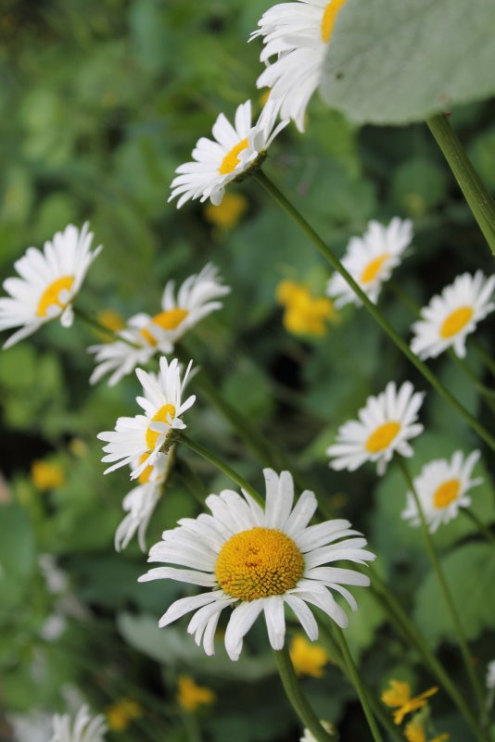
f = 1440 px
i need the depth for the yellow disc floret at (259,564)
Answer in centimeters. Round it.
32cm.
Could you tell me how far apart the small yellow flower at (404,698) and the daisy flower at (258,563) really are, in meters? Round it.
0.08m.
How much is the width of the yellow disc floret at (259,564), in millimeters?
20mm.
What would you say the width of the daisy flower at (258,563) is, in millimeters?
53mm.
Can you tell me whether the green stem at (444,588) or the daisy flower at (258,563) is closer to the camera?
The daisy flower.
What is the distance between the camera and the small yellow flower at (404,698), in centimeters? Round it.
37cm.
